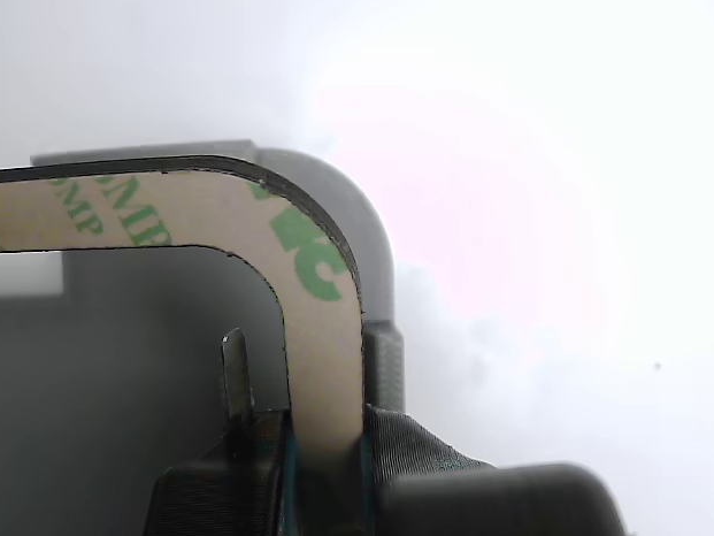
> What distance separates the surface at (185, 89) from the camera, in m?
0.251
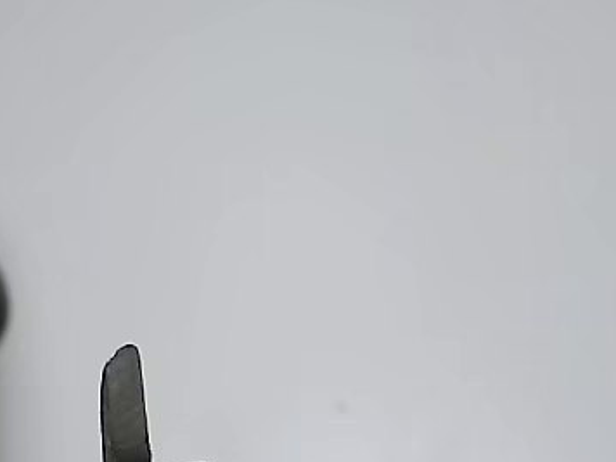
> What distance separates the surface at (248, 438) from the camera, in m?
0.340
